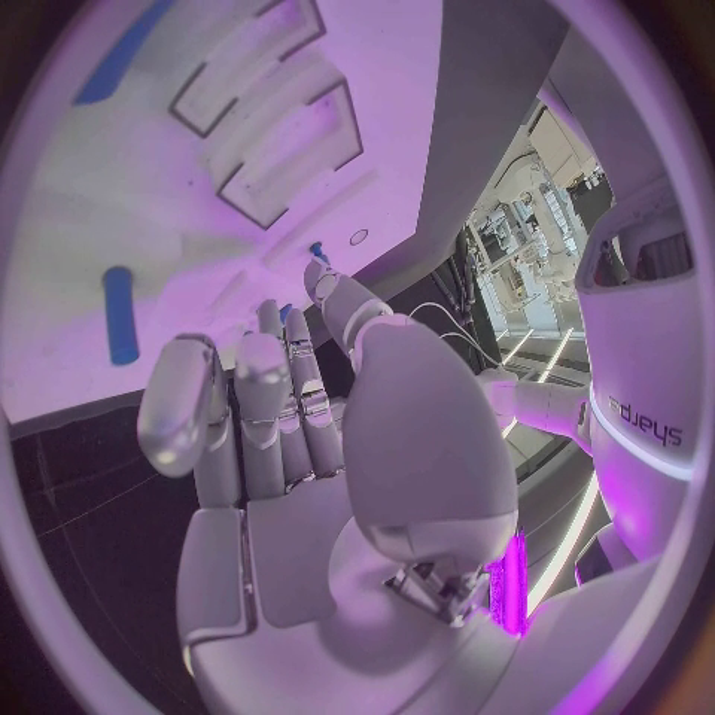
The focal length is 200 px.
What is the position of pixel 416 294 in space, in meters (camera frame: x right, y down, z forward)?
(0.241, -0.181, 0.690)

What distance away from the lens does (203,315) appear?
0.539 ft

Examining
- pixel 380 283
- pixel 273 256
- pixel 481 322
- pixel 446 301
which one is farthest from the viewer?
pixel 481 322

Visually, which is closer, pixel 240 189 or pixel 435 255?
pixel 240 189

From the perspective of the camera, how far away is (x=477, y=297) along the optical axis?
3.708 ft

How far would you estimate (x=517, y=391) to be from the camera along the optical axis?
14.79 inches

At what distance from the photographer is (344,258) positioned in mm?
229

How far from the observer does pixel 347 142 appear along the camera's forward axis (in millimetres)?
78

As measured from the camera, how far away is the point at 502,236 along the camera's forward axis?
2683mm

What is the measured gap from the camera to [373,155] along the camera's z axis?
0.11m

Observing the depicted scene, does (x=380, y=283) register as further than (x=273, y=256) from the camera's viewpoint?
Yes

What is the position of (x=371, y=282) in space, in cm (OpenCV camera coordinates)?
(4.5, -12.1, 39.5)

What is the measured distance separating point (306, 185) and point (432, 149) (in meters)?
0.12

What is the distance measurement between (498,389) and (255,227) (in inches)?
20.36

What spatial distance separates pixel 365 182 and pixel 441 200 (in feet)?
0.48

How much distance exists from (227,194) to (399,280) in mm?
498

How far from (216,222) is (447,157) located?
0.20 meters

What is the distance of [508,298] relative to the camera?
2532 millimetres

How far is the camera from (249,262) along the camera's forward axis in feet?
0.47

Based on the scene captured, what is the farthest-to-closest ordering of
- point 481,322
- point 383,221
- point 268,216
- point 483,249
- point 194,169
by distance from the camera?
point 483,249, point 481,322, point 383,221, point 268,216, point 194,169

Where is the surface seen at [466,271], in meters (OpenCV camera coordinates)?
(0.404, -0.235, 0.601)

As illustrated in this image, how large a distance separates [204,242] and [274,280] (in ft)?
0.30

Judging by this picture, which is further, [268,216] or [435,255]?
[435,255]
